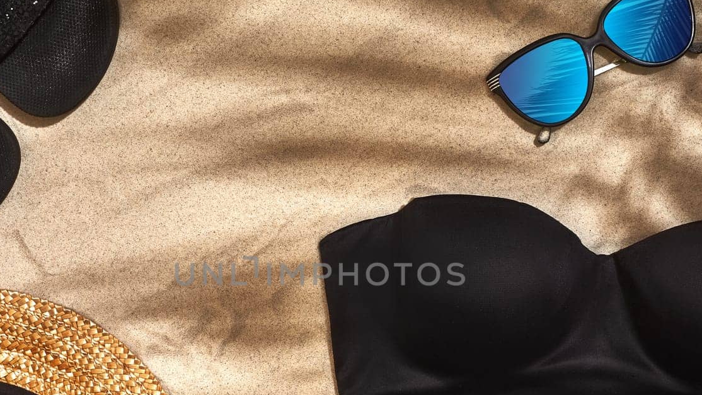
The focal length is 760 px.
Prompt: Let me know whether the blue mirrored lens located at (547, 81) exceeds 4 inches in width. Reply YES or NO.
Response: NO.

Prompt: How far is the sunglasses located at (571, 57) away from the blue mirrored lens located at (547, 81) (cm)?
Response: 2.1

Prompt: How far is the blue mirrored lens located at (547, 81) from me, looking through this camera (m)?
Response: 0.500

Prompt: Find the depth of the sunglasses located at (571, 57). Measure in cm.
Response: 49.7

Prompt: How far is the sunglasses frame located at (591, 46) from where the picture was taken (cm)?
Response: 49.6

